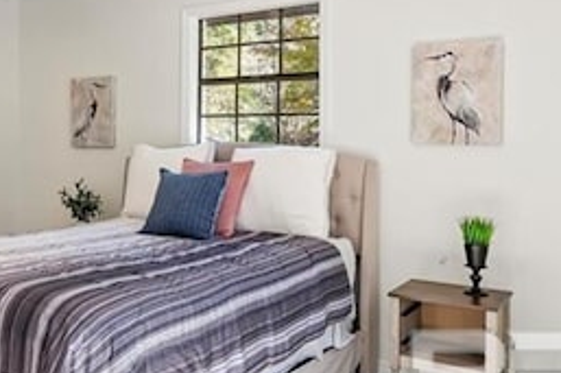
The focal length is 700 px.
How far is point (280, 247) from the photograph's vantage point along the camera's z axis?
3.23m

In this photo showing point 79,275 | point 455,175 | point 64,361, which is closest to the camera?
point 64,361

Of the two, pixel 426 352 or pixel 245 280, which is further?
pixel 426 352

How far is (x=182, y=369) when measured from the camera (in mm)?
2239

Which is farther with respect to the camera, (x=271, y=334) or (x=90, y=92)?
(x=90, y=92)

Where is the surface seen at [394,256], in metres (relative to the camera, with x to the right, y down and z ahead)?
(0.55, 0.35, 3.78)

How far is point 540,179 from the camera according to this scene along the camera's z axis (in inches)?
136

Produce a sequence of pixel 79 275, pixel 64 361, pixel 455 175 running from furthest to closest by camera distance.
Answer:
pixel 455 175, pixel 79 275, pixel 64 361

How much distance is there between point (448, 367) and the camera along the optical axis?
10.7 feet

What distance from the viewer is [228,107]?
4402 millimetres

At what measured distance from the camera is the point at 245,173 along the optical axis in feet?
11.9

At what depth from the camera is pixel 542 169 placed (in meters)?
3.44

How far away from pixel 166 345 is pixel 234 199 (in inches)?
56.0

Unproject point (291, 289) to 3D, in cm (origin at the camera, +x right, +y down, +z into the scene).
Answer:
(3, 42, 296)

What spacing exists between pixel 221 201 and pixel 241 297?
3.06 feet

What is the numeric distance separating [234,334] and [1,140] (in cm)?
337

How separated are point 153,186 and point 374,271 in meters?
1.29

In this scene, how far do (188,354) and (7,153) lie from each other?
3.51 metres

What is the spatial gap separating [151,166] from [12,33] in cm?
203

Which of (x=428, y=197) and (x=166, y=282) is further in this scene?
(x=428, y=197)

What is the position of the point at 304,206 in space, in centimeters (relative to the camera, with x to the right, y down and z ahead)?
(10, 9, 358)

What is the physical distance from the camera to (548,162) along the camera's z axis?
3.42m

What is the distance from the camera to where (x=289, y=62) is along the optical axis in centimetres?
417
